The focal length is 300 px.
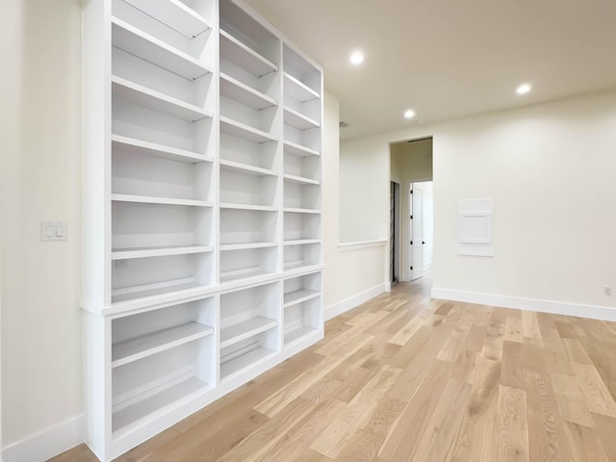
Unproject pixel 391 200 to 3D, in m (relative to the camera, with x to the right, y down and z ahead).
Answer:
(1.79, -0.65, 6.48)

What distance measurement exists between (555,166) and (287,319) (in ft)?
13.9

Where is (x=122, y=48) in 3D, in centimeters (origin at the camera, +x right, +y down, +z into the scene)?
(-115, -113, 187)

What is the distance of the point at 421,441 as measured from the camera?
175 centimetres

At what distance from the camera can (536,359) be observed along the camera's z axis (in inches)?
110

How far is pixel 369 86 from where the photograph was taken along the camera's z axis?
375cm

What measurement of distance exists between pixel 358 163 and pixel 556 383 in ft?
14.4

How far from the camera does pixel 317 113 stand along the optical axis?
3.27m

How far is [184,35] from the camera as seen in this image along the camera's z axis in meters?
2.20

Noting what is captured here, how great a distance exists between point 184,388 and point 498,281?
14.8 feet

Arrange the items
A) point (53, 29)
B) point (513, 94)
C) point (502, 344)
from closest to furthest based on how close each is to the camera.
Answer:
point (53, 29), point (502, 344), point (513, 94)

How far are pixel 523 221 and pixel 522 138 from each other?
1.23 meters

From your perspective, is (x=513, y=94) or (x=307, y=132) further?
(x=513, y=94)

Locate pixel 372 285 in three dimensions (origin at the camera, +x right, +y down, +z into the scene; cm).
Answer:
(110, 92, 512)

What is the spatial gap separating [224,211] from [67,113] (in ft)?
3.89

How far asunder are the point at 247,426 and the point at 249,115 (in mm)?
2434

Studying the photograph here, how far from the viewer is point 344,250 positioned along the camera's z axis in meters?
4.29

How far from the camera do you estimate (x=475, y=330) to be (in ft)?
11.6

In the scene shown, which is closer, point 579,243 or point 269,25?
point 269,25

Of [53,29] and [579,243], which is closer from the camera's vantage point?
[53,29]

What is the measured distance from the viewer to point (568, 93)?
397 cm

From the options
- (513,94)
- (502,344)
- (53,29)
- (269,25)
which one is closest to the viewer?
(53,29)

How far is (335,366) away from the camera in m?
2.67
